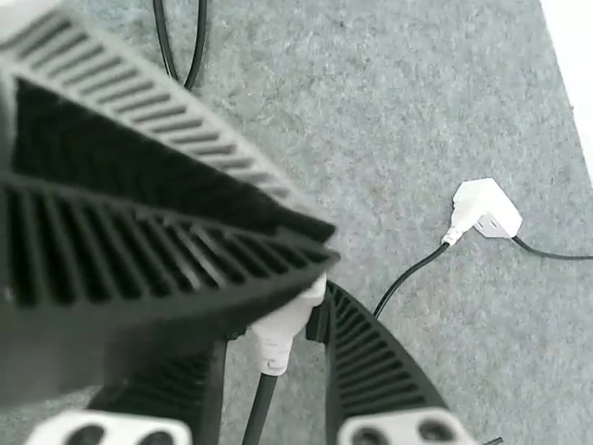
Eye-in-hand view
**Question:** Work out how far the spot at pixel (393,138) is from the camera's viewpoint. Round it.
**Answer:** 31 centimetres

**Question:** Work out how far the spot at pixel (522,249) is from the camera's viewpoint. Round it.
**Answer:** 35 centimetres

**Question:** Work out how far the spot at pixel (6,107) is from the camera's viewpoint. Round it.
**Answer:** 6 centimetres

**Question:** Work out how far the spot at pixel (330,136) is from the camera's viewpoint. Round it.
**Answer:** 28 centimetres

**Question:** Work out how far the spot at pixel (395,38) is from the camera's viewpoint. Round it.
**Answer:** 31 centimetres

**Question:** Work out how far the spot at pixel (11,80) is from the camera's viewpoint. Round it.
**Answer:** 6 centimetres

